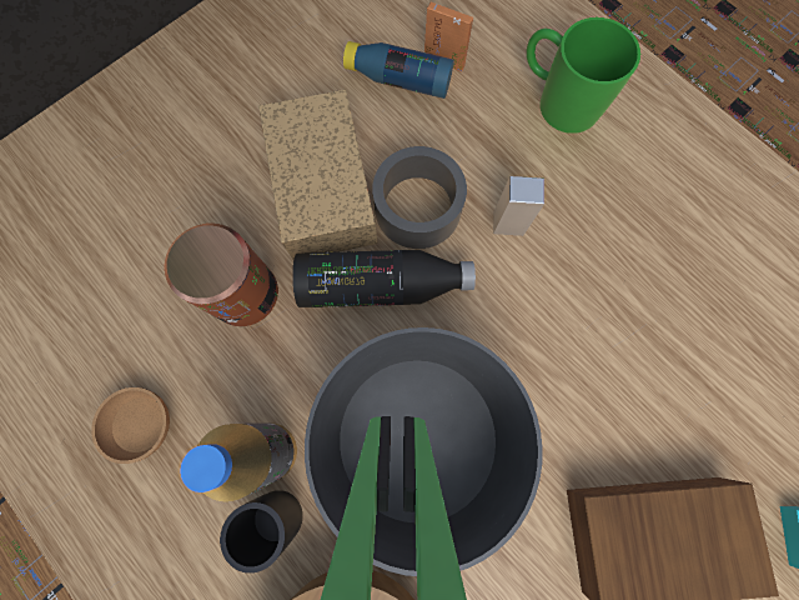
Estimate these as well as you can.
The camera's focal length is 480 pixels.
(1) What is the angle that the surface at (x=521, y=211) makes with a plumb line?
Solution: 0°
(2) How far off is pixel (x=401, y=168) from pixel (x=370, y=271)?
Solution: 13 cm
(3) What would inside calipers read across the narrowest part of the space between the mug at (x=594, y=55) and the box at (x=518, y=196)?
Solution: 11 cm
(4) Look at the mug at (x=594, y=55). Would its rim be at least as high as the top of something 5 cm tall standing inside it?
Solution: yes
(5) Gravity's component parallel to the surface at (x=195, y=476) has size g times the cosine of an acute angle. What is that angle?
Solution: 90°
